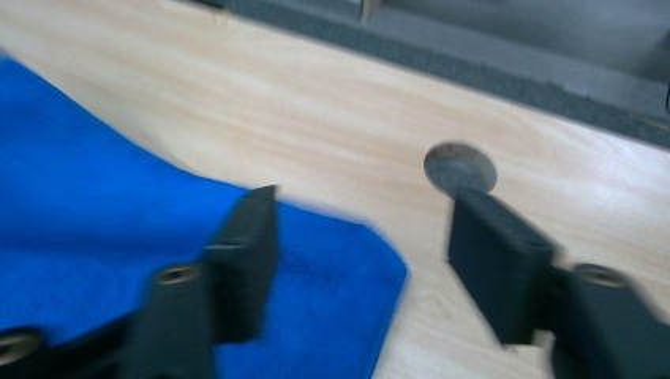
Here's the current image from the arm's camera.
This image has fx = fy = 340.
which one closer to camera, the surface at <332, 285> or the cloth at <79, 158>? Use a full sentence. Of the surface at <332, 285> and the cloth at <79, 158>, the shallower in depth is the surface at <332, 285>.
How much distance separates the camera from the surface at <215, 33>? Use centimetres. Use a full sentence. From the viewpoint of this photo, the surface at <215, 33> is 32.5 centimeters away.
Could you estimate how far the surface at <465, 144> is from the camera? Use centimetres. Use a full sentence. In this image, the depth of the surface at <465, 144> is roughly 24.9 centimeters.
What distance is the surface at <520, 231> from the camera at? Use centimetres. Use a full sentence. The distance between the lens and the surface at <520, 231> is 7.3 centimeters.
